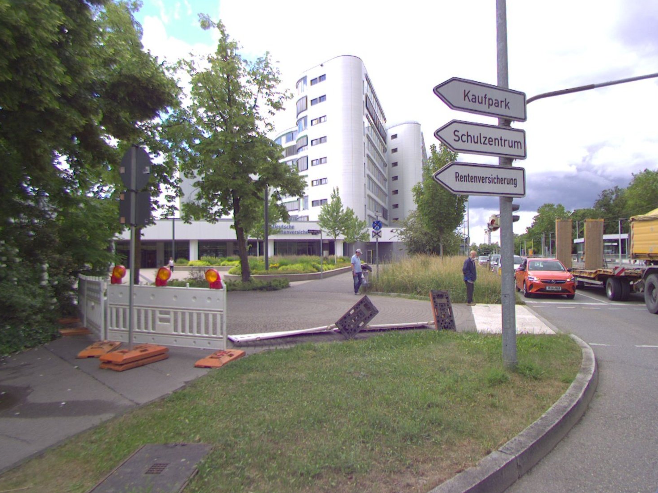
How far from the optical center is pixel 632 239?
13.5 meters

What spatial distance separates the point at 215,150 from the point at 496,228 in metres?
14.6

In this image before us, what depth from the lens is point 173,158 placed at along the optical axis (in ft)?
70.5

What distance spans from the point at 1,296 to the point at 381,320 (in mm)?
7236

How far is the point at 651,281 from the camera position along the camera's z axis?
12313 mm

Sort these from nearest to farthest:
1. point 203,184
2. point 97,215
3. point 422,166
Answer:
point 97,215 → point 203,184 → point 422,166

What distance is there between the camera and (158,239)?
60.1 m

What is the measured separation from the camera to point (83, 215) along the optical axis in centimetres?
1064

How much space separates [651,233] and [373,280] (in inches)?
378

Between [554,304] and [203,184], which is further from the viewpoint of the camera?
[203,184]

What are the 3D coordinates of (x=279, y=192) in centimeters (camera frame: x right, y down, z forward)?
(-216, -229, 1954)

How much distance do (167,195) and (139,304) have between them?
14.8 metres

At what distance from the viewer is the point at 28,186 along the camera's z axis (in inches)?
444

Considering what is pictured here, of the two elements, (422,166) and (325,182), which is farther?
(325,182)

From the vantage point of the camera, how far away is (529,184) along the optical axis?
536 centimetres

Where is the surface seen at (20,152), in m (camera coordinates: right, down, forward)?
(-6.60, -1.94, 9.61)

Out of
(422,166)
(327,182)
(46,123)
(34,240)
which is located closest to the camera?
(46,123)

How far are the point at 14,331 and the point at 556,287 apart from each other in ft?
51.4

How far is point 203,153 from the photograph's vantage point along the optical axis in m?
22.5

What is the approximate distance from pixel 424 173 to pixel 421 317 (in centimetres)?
1553

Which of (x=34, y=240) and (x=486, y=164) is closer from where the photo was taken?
(x=486, y=164)

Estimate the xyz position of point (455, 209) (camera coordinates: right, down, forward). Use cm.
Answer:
(685, -193, 2388)

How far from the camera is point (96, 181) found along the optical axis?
18546mm
